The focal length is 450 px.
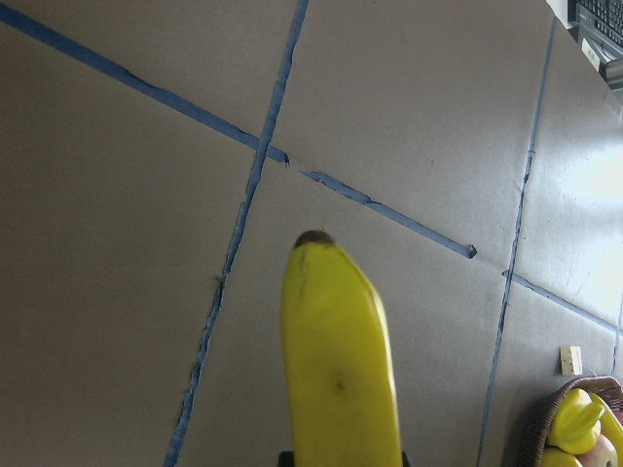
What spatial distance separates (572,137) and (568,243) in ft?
0.54

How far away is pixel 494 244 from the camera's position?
56.4 cm

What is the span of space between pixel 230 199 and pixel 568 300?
1.930 ft

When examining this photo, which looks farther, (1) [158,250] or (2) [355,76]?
(2) [355,76]

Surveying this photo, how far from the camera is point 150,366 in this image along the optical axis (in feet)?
1.00

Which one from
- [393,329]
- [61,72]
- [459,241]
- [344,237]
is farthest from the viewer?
[459,241]

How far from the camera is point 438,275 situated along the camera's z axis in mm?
496

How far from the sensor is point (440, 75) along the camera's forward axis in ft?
1.63

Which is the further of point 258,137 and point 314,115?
point 314,115

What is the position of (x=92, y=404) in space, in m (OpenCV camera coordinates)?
(-0.138, 0.106, 0.284)

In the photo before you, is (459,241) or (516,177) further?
(516,177)

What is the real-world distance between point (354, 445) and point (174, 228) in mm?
228

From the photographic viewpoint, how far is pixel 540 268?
63.6 cm

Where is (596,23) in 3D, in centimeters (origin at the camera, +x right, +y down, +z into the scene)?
(60.6, -45.3, 95.8)

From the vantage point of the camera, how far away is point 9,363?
25.7 centimetres

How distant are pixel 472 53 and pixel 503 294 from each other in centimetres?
29.8

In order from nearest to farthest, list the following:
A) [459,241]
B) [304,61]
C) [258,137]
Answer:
[258,137]
[304,61]
[459,241]

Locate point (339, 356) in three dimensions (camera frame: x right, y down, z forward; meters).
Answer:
(0.008, 0.033, 0.125)

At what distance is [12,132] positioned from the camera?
10.12 inches

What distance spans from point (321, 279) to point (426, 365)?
1.287ft

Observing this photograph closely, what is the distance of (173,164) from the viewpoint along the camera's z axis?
315mm

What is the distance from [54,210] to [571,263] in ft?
2.31

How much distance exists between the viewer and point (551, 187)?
0.66 meters
